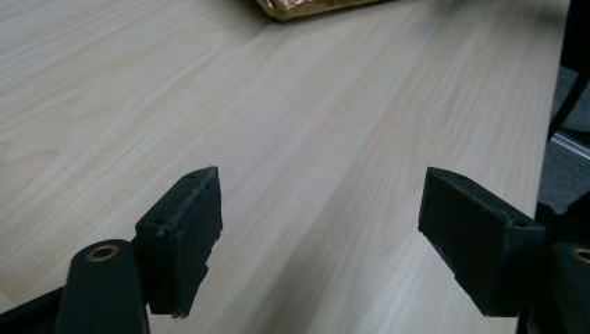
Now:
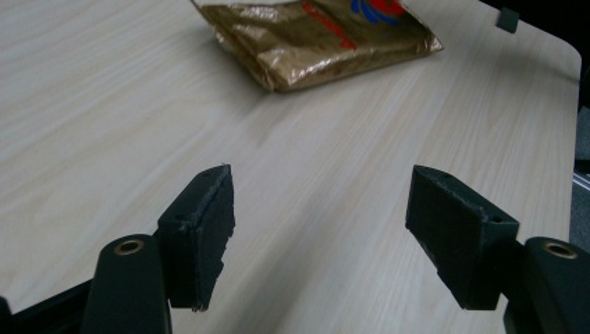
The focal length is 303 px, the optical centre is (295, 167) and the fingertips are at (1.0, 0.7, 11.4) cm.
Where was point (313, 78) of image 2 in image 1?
[309, 6]
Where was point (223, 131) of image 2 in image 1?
[228, 52]
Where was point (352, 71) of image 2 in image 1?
[346, 4]
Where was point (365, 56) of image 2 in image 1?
out of view
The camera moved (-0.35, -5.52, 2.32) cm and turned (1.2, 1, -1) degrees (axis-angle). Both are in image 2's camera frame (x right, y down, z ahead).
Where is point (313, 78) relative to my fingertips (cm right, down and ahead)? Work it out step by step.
In image 1: (309, 6)
Lens distortion: small
With the camera's turn undone = (309, 6) rotated by (-1.2, -1, 1) degrees = (306, 14)
Parallax in y = 14 − 78 = -64 px
Pixels from centre = 14 − 167 = -153 px
Depth = (focal length × move down − pixels from centre × move ahead) / parallax = (303 × (-5.52) − (-153) × 2.32) / (-64) = (-1672.56 − (-354.96)) / (-64) = -1317.6 / (-64) = 20.6 cm
Right of the camera = (x − centre x) × depth / focal length = (313 − 295) × 20.6 / 303 = 1.2 cm
Down from the camera = (y − centre y) × depth / focal length = (78 − 167) × 20.6 / 303 = -6.1 cm
Offset = (right, down, depth) − fingertips = (1.2, -6.1, 20.6) − (1.0, 0.7, 11.4) = (0.2, -6.8, 9.2) cm
If I closed now, would that point be between the fingertips? no
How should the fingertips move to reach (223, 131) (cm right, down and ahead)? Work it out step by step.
In image 1: (228, 52)
Lens distortion: small
With the camera's turn undone = (228, 52) rotated by (-1.2, -1, 1) degrees = (225, 58)
Parallax in y = 58 − 131 = -73 px
Pixels from centre = 58 − 167 = -109 px
Depth = (focal length × move down − pixels from centre × move ahead) / parallax = (303 × (-5.52) − (-109) × 2.32) / (-73) = (-1672.56 − (-252.88)) / (-73) = -1419.68 / (-73) = 19.4 cm
Right of the camera = (x − centre x) × depth / focal length = (223 − 295) × 19.4 / 303 = -4.6 cm
Down from the camera = (y − centre y) × depth / focal length = (131 − 167) × 19.4 / 303 = -2.3 cm
Offset = (right, down, depth) − fingertips = (-4.6, -2.3, 19.4) − (1.0, 0.7, 11.4) = (-5.6, -3.0, 8.0) cm
If I closed now, would that point be between the fingertips? no
